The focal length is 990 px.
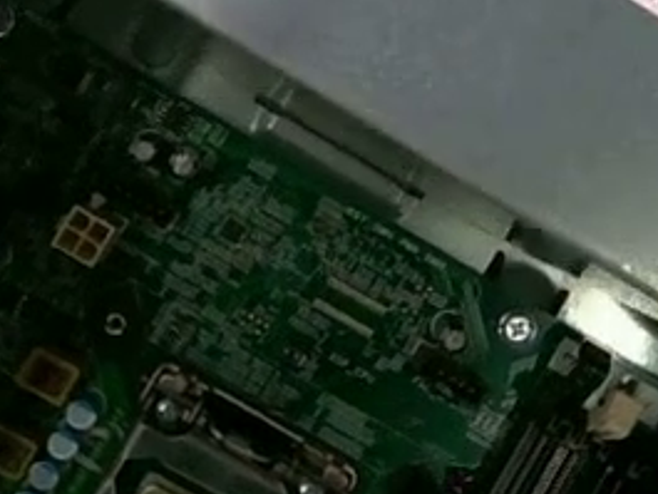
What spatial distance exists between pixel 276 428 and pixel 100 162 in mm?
70

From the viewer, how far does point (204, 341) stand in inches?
8.74

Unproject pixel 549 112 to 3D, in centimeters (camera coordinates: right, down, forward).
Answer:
(1.8, -1.1, 7.6)

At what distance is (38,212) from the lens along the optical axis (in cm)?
21.7

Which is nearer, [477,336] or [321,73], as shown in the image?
[321,73]

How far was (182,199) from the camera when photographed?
218mm

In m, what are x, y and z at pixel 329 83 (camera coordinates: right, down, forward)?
(0.000, -0.013, 0.076)

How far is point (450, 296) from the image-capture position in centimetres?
22.3

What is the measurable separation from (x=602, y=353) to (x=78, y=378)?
0.373ft

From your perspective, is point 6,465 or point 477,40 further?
point 6,465

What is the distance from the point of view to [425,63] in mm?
76

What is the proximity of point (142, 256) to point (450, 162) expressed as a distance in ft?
0.498

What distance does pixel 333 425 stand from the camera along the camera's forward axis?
0.225 meters

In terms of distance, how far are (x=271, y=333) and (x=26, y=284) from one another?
5.5 centimetres

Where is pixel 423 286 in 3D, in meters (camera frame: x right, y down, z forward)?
(0.021, 0.009, 0.222)

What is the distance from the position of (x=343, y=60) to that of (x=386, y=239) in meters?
0.147

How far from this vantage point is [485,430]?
22.6 centimetres

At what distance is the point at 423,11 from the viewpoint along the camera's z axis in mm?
75

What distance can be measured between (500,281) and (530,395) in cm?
2.7

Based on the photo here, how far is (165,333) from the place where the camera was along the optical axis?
22.1 centimetres

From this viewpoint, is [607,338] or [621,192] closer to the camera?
[621,192]
